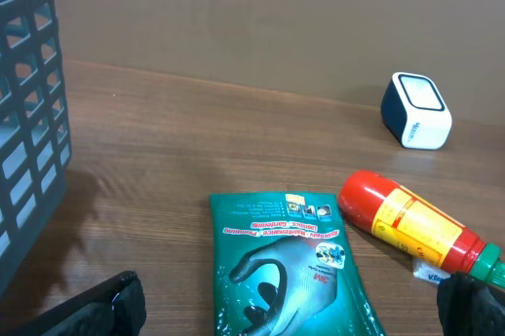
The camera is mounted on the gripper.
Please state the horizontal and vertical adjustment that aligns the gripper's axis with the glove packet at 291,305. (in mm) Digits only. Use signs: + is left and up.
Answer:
4, -124
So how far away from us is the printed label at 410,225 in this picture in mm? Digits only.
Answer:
297
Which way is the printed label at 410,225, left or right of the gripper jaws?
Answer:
right
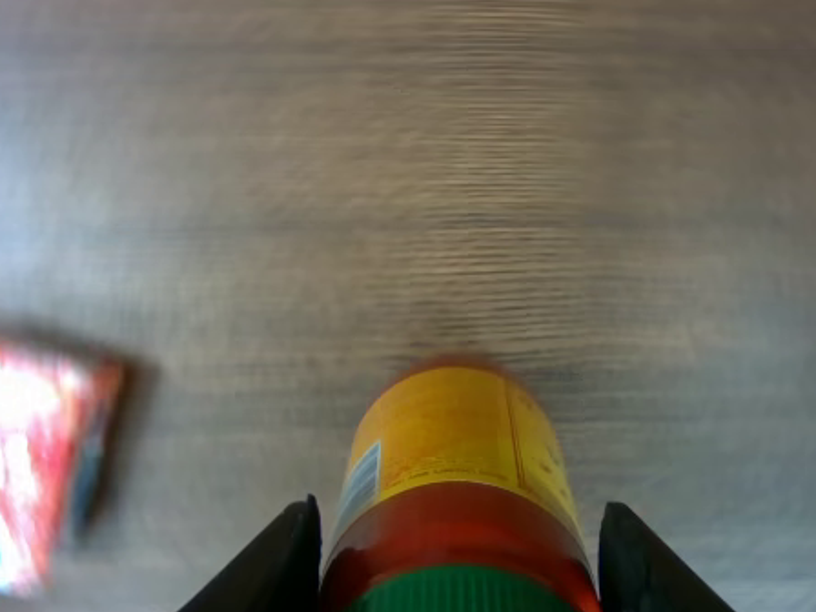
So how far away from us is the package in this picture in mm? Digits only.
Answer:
178
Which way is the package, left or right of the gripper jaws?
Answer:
left
